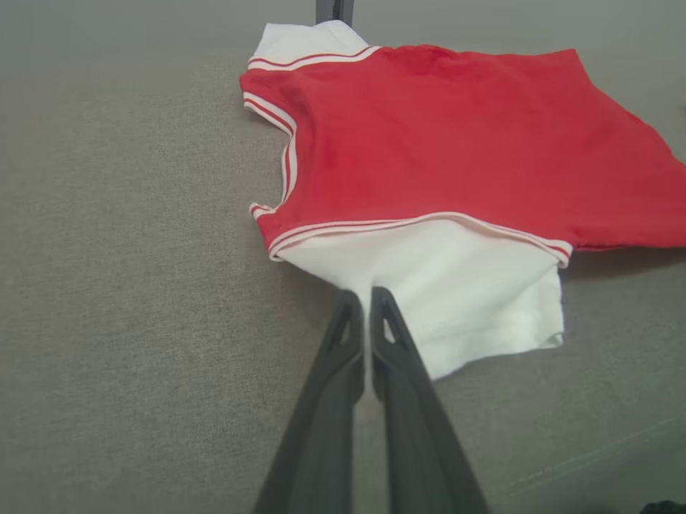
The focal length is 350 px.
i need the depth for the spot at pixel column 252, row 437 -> Around 0.190 meters.
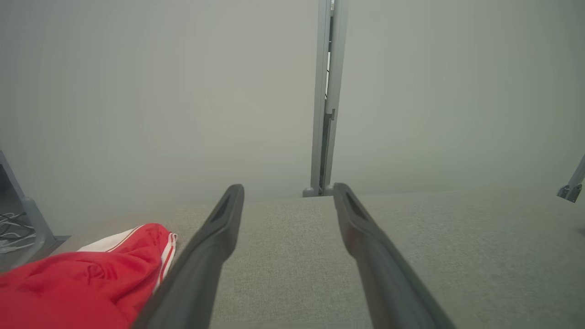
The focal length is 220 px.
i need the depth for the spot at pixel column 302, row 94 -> Around 0.644 meters.
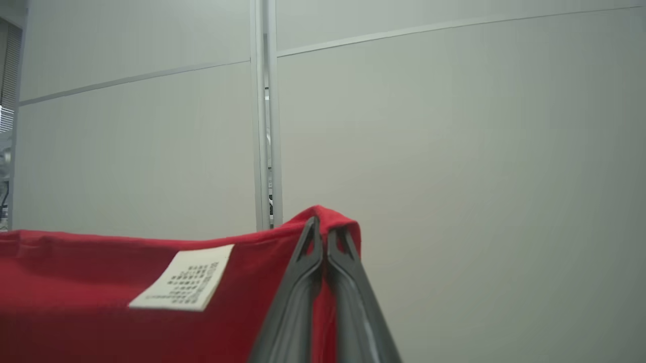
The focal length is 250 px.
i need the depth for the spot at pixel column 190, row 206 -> Around 0.739 meters.
